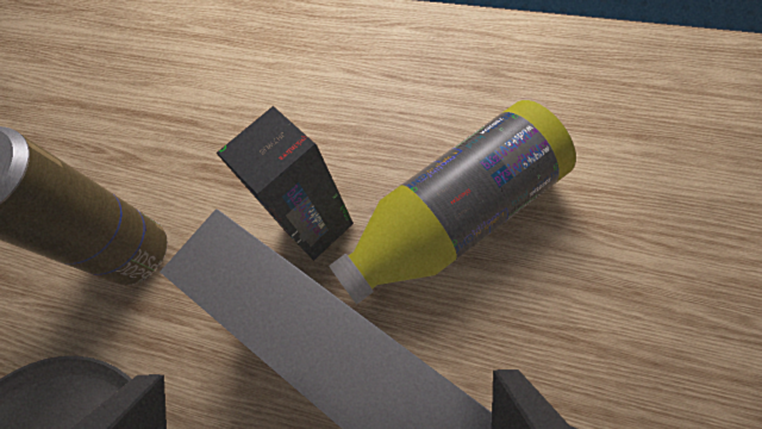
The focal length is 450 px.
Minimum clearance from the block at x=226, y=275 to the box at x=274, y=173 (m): 0.016
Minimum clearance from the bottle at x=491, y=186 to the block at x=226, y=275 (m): 0.008
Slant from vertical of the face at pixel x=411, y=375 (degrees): 90
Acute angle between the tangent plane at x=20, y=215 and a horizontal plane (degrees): 90
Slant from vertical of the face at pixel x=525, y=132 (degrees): 88
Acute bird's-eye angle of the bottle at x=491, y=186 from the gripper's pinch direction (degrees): 35
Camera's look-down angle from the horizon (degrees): 66
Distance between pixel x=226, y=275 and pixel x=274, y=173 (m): 0.055
